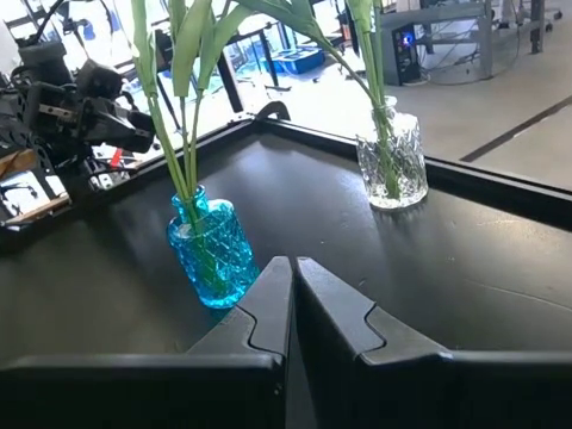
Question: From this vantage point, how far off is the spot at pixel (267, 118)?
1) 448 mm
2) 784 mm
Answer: 2) 784 mm

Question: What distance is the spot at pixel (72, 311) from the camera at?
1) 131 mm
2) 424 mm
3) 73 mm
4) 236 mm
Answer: 2) 424 mm

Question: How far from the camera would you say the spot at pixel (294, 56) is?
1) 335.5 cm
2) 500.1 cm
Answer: 2) 500.1 cm

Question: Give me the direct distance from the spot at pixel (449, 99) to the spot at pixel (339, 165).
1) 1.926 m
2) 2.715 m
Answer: 2) 2.715 m

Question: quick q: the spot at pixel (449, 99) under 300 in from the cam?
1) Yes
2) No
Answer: 1) Yes

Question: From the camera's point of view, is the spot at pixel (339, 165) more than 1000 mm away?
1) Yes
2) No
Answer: 2) No

